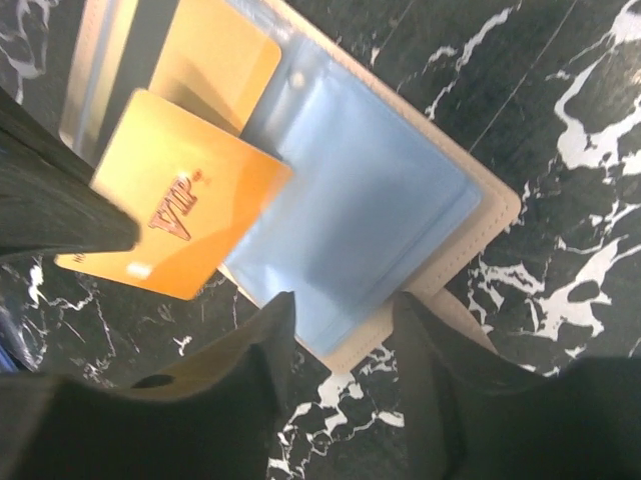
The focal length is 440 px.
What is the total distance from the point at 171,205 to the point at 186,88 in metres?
0.041

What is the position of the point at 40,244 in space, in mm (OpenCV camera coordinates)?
(-93, 2, 149)

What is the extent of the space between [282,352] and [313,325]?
62mm

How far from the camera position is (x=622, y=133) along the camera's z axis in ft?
0.357

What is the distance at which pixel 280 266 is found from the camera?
0.569 ft

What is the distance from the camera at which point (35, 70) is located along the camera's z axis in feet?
0.625

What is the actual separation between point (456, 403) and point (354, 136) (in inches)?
3.93

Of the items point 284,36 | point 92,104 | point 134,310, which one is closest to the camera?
point 284,36

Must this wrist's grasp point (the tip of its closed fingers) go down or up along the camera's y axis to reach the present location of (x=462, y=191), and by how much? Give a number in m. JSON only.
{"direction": "up", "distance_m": 0.034}

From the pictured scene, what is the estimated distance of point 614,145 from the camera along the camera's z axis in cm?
11.1

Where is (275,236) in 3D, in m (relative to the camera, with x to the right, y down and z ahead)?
(-0.017, -0.001, 0.169)

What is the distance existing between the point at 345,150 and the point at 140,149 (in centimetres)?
6.4

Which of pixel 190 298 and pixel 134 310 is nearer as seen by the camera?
pixel 190 298

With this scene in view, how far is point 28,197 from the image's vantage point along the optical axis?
0.448 ft

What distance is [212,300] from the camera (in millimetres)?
200

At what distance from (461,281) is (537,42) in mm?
75

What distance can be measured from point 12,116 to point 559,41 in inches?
6.06

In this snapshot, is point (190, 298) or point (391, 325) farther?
point (190, 298)

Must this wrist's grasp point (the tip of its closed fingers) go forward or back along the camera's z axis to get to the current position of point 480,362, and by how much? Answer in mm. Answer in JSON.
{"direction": "back", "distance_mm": 69}

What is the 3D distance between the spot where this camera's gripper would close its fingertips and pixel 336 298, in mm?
20

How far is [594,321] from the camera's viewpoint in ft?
0.428

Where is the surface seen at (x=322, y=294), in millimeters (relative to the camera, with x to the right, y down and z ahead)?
(1, 21, 170)

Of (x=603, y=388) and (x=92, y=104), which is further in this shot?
(x=92, y=104)

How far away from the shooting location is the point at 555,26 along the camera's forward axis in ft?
0.350

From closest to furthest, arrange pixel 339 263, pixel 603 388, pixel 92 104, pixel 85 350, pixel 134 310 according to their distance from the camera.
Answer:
pixel 603 388, pixel 339 263, pixel 92 104, pixel 134 310, pixel 85 350

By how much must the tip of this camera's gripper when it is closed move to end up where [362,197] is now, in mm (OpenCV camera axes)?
(12, -34, -1)

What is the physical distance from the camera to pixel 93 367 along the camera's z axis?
267mm
